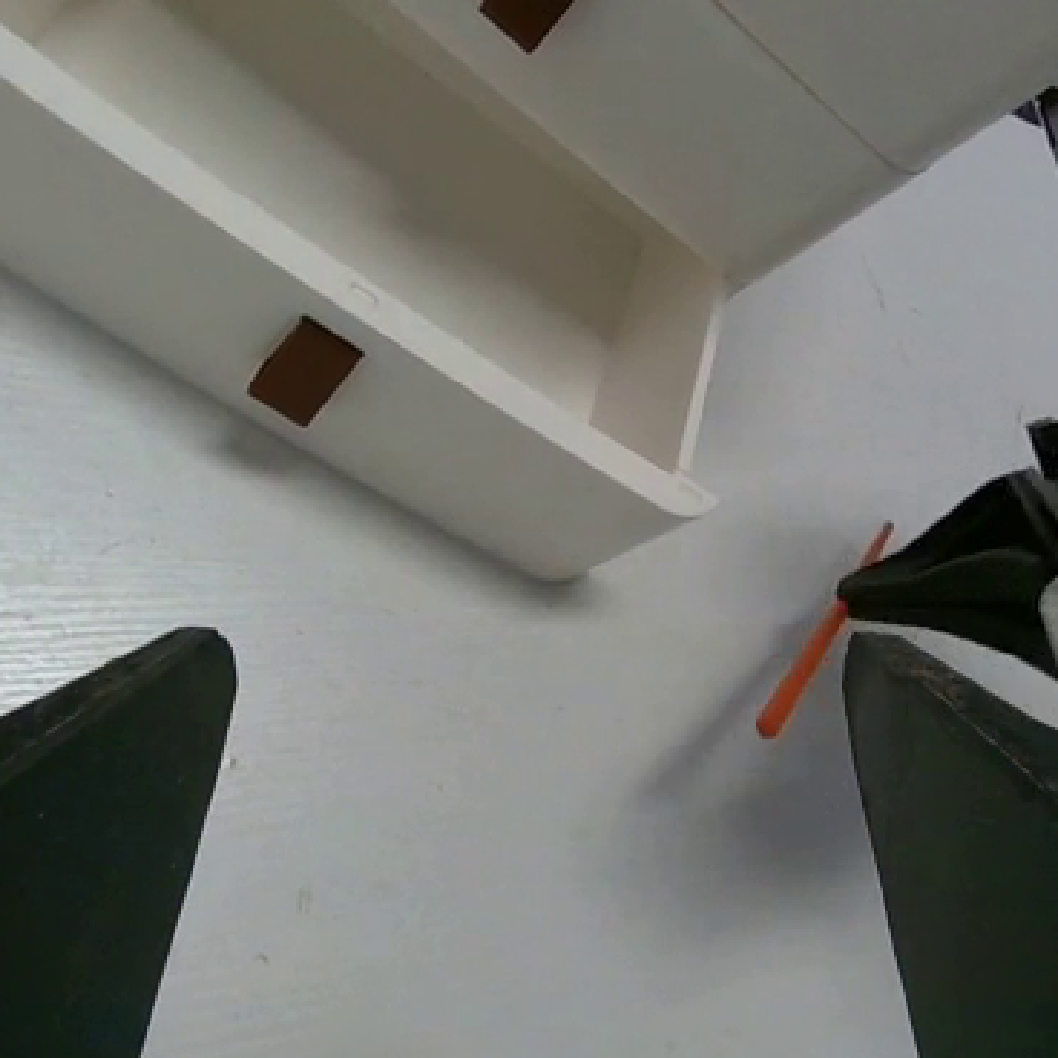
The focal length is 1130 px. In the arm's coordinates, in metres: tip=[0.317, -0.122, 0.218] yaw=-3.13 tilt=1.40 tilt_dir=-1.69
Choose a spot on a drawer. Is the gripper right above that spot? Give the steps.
Drawer: pixel (648, 87)
Where the gripper would land: (87, 874)
Gap right in the picture: about 0.091 m
Gap up in the picture: about 0.235 m
Picture right, in the arm's axes = (cos(yaw), sin(yaw)) = (cos(-3.13), sin(-3.13)) = (-1.000, -0.012)
Picture up, in the arm's axes = (-sin(yaw), cos(yaw)) = (0.012, -1.000)
Move = gap right * picture right + gap up * picture up = 0.091 * (-1.000, -0.012) + 0.235 * (0.012, -1.000) = (-0.088, -0.236) m
Target = tip + move = (0.317, -0.122) + (-0.088, -0.236) = (0.229, -0.358) m
Distance to move = sqrt((-0.088)^2 + (-0.236)^2) = 0.252 m
Lined up (within 0.02 m)? 0.252 >= 0.02, so no
